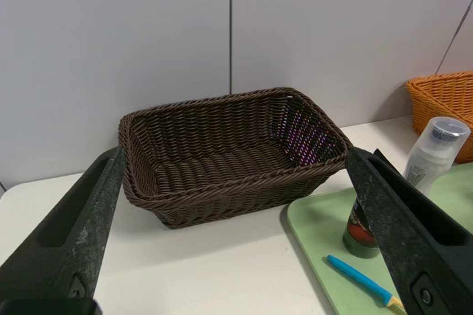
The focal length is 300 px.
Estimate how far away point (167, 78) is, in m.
0.442
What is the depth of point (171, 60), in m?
0.426
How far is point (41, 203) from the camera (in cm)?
47.0
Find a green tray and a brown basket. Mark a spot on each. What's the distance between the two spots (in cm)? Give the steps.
Green tray: pixel (467, 192), depth ≈ 43.6 cm
Brown basket: pixel (233, 154), depth ≈ 51.9 cm
Gap across the image ≈ 34.8 cm
Depth gap = 51.9 − 43.6 = 8.3 cm
Total distance = √(gap across the image² + depth gap²) = √(34.8² + 8.3²) = 35.8 cm
